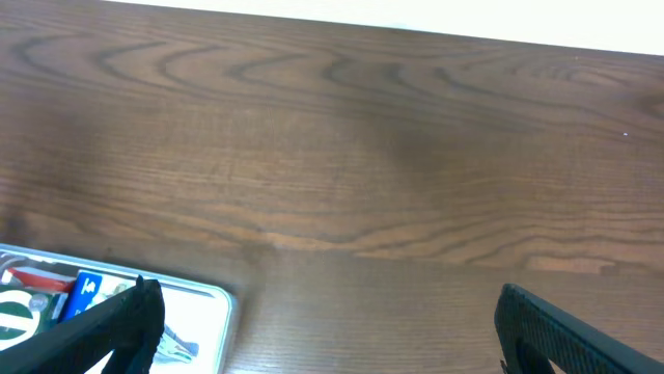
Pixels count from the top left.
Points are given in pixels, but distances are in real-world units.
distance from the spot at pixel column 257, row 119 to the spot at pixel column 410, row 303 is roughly 31.4 centimetres
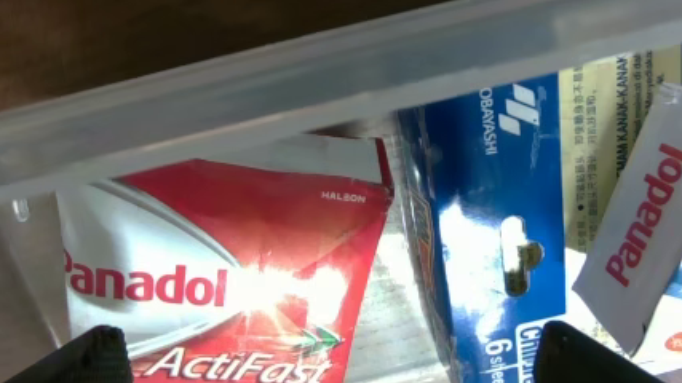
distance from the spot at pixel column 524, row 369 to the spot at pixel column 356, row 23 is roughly 10.0 centimetres
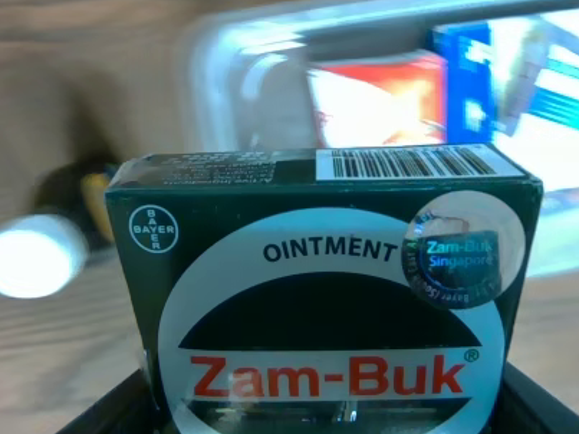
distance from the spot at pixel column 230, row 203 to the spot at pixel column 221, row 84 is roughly 22.9 centimetres
